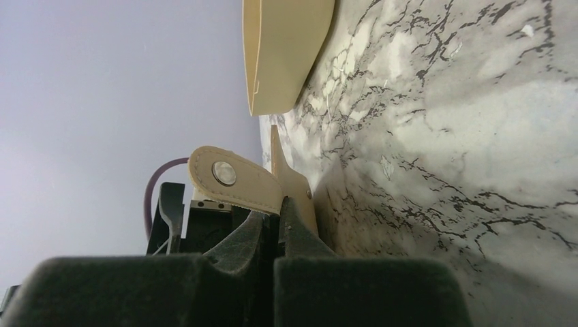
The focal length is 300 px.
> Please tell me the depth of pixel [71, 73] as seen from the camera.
approximately 67.5 cm
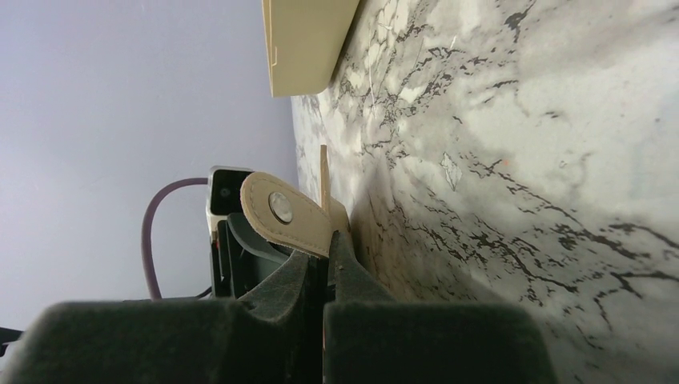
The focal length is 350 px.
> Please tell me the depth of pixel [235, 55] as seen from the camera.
approximately 68.4 cm
